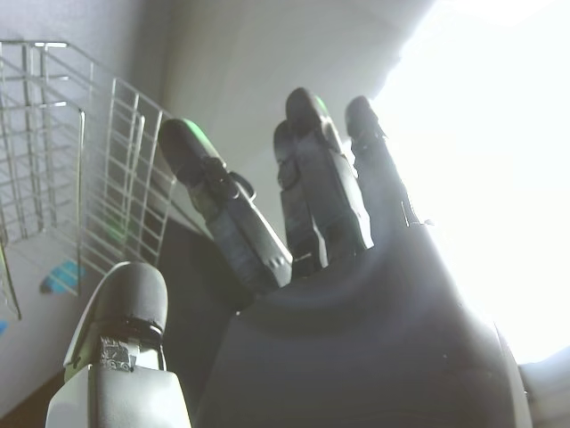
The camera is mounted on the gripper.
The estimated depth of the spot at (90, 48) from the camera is 0.29 m.
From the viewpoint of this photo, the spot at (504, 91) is 0.32 m away.
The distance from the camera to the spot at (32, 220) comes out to 0.35 m.
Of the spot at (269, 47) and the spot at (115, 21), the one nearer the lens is the spot at (115, 21).
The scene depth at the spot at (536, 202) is 0.38 m.
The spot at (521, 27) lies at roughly 0.28 m from the camera.
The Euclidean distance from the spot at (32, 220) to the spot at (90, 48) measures 0.22 m.
